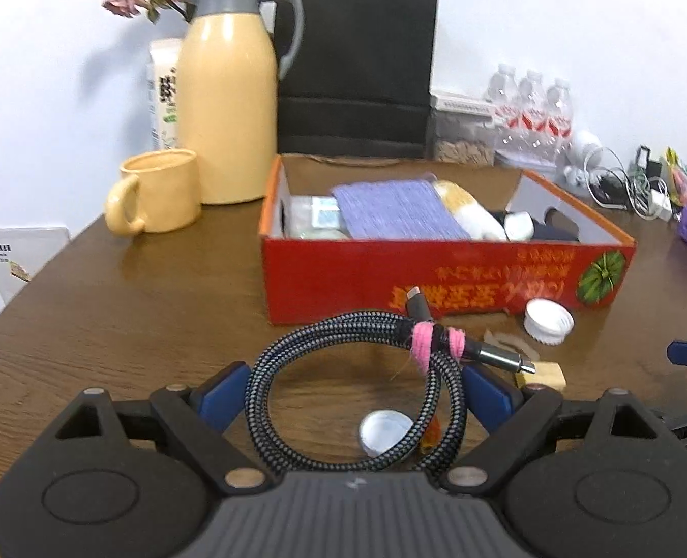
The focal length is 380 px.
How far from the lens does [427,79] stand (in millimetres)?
515

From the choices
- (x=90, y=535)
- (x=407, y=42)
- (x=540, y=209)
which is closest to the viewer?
(x=90, y=535)

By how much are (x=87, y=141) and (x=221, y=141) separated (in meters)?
0.492

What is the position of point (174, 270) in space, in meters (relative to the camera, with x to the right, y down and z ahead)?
(-0.157, -0.007, 0.329)

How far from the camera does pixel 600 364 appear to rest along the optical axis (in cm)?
24.1

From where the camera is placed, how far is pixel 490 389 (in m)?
0.116

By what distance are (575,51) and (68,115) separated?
3.564 feet

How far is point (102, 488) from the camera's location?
0.159ft

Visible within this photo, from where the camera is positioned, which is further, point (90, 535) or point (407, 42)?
point (407, 42)

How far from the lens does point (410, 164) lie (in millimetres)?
441

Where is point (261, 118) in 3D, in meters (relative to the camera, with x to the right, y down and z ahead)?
(-0.105, -0.203, 0.444)

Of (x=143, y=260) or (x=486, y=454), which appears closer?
(x=486, y=454)

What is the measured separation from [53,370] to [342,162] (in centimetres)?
36.5

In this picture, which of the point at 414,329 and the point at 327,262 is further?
the point at 327,262

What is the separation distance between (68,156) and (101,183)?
11.7 centimetres

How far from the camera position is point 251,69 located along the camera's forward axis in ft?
1.314

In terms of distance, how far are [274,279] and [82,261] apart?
252mm

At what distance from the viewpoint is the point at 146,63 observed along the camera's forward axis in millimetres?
584

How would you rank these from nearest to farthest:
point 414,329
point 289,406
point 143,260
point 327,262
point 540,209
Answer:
point 414,329 → point 289,406 → point 327,262 → point 143,260 → point 540,209

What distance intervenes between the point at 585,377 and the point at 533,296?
0.082 meters

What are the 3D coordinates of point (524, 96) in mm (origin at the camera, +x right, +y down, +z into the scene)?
(342, -348, 602)

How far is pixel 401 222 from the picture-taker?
308 millimetres

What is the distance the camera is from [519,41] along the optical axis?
1.848ft
